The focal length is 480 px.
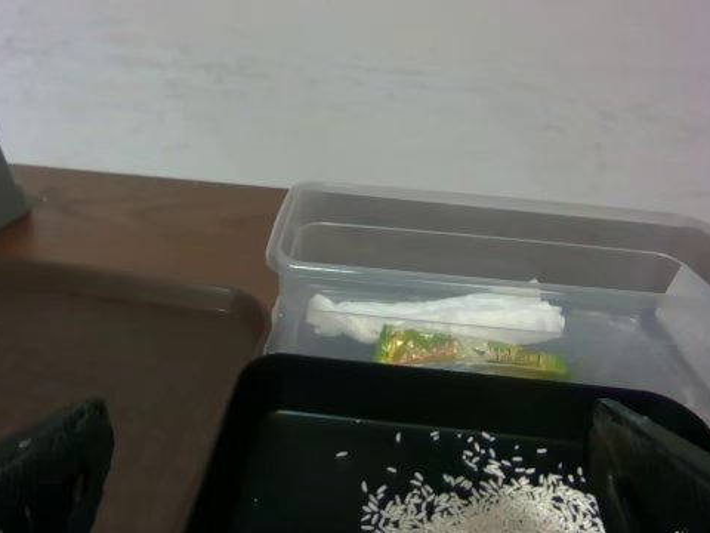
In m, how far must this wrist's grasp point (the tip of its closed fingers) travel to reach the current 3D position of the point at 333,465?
0.198

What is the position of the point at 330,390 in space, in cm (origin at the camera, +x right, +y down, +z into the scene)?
(-1.6, 7.8, 30.2)

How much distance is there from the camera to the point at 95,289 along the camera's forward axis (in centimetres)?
39.4

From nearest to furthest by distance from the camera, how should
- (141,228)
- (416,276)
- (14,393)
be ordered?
1. (416,276)
2. (14,393)
3. (141,228)

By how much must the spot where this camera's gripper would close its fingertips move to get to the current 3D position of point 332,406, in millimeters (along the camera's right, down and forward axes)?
(-12, 54, 211)

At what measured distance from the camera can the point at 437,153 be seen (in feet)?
1.932

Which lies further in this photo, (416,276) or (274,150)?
(274,150)

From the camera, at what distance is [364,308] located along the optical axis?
1.135 feet

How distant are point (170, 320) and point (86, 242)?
165 mm

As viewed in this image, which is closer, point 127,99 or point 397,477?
point 397,477

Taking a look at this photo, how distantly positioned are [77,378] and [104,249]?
0.180 metres

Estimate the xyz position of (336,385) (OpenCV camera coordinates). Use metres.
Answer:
(-0.012, 0.074, 0.300)

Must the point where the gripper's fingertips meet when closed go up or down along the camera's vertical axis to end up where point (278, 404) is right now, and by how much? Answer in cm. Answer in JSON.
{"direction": "down", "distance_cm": 5.4}

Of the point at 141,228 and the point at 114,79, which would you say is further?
the point at 114,79

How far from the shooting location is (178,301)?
392 millimetres

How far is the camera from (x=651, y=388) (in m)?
0.352

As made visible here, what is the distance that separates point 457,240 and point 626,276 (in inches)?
5.80

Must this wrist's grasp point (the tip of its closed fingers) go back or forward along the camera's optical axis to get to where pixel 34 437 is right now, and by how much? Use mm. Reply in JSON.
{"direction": "back", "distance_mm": 22}

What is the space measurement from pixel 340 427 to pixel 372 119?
386 millimetres

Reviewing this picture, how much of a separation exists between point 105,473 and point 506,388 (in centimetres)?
25.4

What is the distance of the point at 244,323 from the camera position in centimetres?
37.7

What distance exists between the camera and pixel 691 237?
36.9 centimetres

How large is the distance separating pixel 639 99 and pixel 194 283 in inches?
20.65

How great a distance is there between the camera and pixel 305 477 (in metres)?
0.268

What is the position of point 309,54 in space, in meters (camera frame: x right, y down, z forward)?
(-0.051, -0.238, 0.535)

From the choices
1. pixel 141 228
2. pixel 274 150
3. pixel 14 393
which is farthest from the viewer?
pixel 274 150

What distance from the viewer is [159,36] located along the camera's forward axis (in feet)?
1.735
